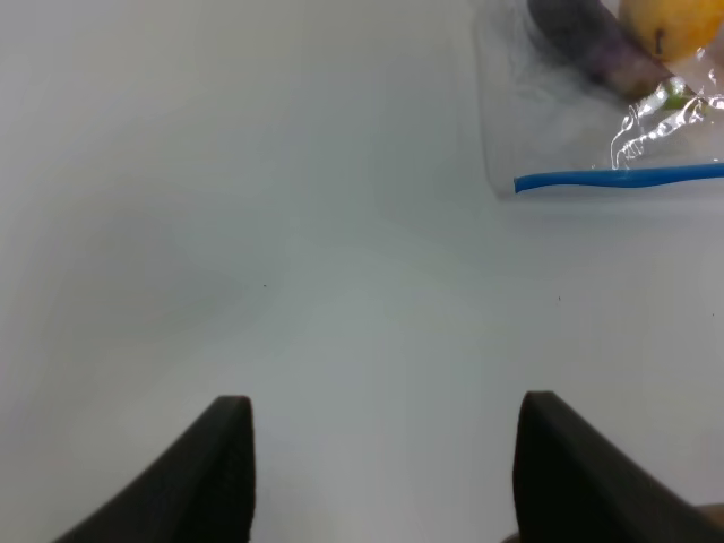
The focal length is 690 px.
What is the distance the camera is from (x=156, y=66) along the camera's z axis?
525mm

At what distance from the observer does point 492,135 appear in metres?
0.473

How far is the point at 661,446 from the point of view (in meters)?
0.338

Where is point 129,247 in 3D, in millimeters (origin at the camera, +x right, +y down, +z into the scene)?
(-140, -13, 420)

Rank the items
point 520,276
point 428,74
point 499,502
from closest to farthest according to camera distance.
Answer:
point 499,502, point 520,276, point 428,74

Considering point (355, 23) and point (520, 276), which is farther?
point (355, 23)

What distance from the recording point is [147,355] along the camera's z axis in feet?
1.225

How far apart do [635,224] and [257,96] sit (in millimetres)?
274

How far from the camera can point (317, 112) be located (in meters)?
0.491

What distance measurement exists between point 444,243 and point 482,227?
2.7 cm

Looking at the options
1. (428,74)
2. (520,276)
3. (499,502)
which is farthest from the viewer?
(428,74)

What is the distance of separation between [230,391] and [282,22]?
0.328m

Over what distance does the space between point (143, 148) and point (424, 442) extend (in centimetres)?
27.9

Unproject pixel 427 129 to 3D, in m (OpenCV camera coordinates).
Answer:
(0.046, -0.096, 0.478)

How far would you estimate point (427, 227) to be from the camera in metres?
0.424

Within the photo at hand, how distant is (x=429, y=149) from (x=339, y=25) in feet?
0.513

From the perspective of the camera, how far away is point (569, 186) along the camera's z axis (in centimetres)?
44.3

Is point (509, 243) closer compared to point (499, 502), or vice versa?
point (499, 502)

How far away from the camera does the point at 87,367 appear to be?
370 mm

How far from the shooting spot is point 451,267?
40.5cm

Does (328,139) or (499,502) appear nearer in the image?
(499,502)

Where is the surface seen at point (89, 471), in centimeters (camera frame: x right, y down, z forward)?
(-13.0, 9.8, 33.5)

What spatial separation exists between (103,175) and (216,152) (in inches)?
2.95
